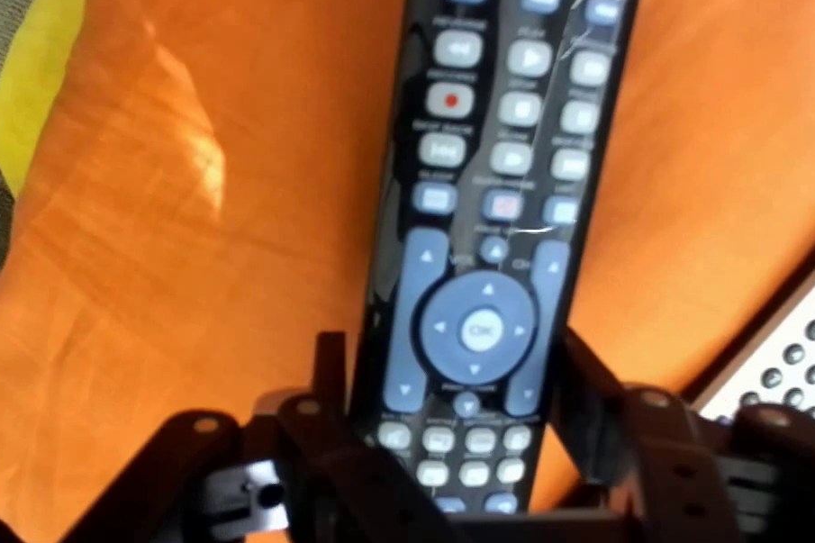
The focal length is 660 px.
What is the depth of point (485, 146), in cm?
13.4
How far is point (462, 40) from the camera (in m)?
0.129
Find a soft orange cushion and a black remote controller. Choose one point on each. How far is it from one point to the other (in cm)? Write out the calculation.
Soft orange cushion: pixel (159, 301), depth ≈ 20.0 cm
Black remote controller: pixel (520, 17), depth ≈ 12.7 cm
Offset across the image ≈ 10.4 cm
Depth offset = 20.0 − 12.7 = 7.3 cm
Total distance = √(offset across the image² + depth offset²) = √(10.4² + 7.3²) = 12.7 cm
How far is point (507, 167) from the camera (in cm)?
13.5
